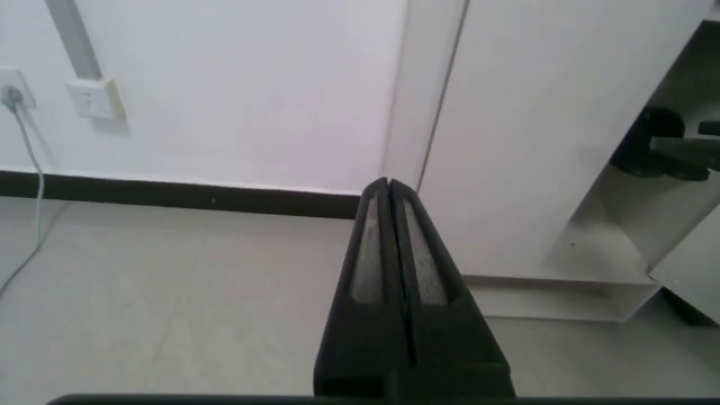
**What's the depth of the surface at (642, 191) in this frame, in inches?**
24.6

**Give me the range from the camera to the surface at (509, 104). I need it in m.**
0.384

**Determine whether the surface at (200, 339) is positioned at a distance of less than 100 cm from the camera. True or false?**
true

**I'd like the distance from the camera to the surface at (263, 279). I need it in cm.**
66.2

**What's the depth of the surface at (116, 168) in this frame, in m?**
0.696

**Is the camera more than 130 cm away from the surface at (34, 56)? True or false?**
false

